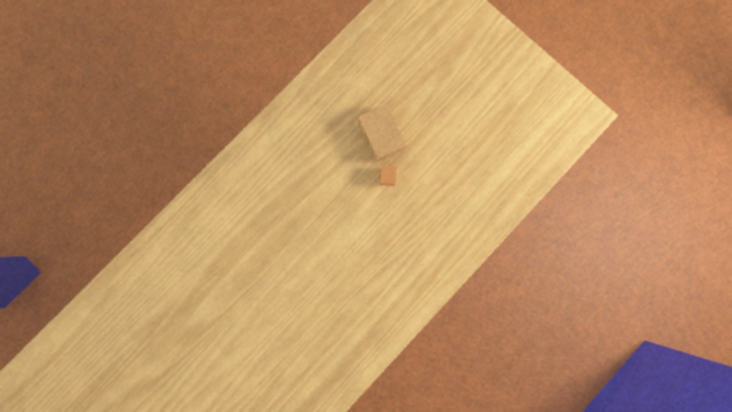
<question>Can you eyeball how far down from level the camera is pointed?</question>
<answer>Roughly 84 degrees.</answer>
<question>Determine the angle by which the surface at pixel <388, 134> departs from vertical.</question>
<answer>Roughly 90 degrees.</answer>
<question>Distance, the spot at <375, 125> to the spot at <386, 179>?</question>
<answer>Roughly 5 inches.</answer>
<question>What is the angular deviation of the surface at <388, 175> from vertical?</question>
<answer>Roughly 90 degrees.</answer>
